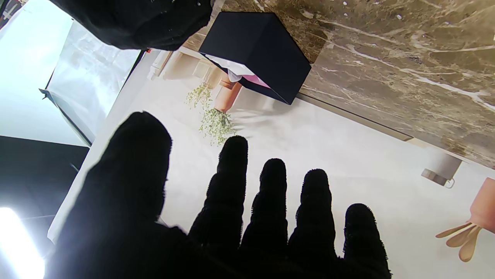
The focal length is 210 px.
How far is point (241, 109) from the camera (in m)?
0.746
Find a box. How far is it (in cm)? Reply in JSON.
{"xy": [256, 52], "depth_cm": 27.4}
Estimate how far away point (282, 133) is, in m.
0.665
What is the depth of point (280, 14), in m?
0.261
